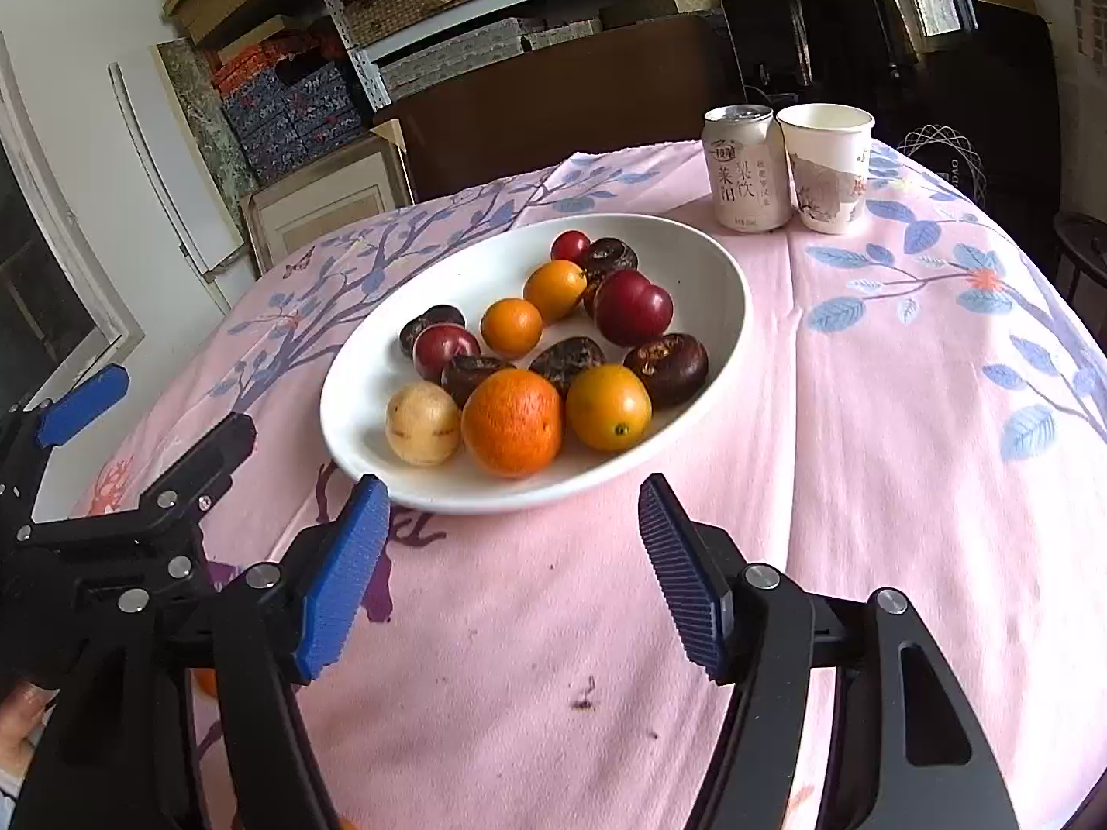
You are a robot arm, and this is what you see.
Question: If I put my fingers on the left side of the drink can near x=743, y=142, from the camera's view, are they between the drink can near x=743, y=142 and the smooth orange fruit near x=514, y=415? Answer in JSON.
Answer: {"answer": "yes"}

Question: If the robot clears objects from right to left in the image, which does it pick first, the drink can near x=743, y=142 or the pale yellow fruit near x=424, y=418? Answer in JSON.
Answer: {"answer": "the drink can"}

